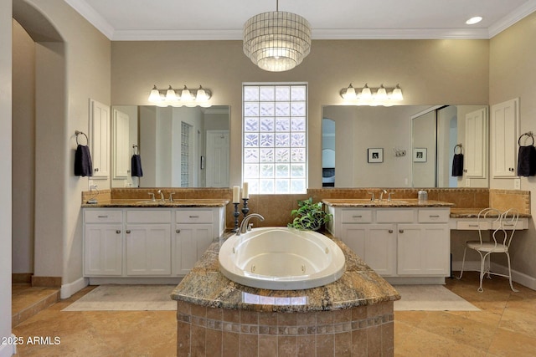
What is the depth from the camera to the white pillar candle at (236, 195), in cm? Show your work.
Edges: (236, 185), (236, 203)
Real span across the line of sight ≈ 18.5 cm
Span in the image = 203 - 185 = 18 px
Focal length ≈ 300 px
Distance = focal length * real span / span in the image = 300 * 18.5 / 18 = 308.3 cm
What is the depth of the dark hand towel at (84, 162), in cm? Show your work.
Edges: (81, 144), (82, 176)
Real span across the line of sight ≈ 31.6 cm
Span in the image = sqrt((82 - 81)^2 + (176 - 144)^2) = 32 px
Distance = focal length * real span / span in the image = 300 * 31.6 / 32 = 296.2 cm
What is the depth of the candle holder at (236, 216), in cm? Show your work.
Edges: (236, 203), (236, 232)
Real span across the line of sight ≈ 30.1 cm
Span in the image = 232 - 203 = 29 px
Distance = focal length * real span / span in the image = 300 * 30.1 / 29 = 311.4 cm
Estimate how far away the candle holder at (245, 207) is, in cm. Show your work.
Edges: (244, 198), (245, 216)
Real span across the line of sight ≈ 19.1 cm
Span in the image = sqrt((245 - 244)^2 + (216 - 198)^2) = 18 px
Distance = focal length * real span / span in the image = 300 * 19.1 / 18 = 318.3 cm
